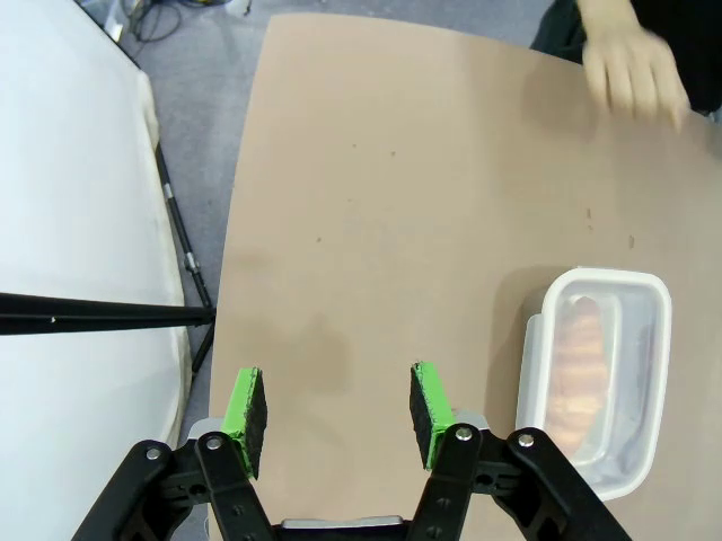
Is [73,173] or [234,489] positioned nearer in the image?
[234,489]

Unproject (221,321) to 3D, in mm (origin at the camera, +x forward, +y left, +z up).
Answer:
(322, 107, -35)

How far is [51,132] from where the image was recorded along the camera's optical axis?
667 mm

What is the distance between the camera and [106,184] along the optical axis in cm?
87.6

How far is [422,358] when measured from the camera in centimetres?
32.3

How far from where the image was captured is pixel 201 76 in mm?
1243

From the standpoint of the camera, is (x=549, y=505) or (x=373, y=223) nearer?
(x=549, y=505)

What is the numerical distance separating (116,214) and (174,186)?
337 mm

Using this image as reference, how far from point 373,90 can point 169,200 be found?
3.390 feet

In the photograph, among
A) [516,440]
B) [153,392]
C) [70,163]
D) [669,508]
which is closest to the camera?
[516,440]

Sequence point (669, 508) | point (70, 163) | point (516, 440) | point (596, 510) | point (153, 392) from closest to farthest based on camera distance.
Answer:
point (596, 510) < point (516, 440) < point (669, 508) < point (70, 163) < point (153, 392)

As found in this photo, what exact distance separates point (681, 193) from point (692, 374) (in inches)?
7.80

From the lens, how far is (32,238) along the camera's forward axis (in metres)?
0.572

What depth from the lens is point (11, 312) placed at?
0.353 m

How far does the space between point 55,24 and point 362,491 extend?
116.7 centimetres

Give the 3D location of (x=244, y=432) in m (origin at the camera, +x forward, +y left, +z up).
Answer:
(0.107, 0.030, -0.043)

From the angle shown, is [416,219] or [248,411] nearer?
[248,411]

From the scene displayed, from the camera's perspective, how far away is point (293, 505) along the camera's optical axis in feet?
1.021

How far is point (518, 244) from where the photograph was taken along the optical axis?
1.084 ft

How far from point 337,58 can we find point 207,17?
4.361 ft

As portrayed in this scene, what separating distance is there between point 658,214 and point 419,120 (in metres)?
0.267

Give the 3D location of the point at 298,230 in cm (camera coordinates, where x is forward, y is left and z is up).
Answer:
(32.8, 4.4, 4.0)

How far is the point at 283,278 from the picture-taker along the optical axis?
1.066 ft
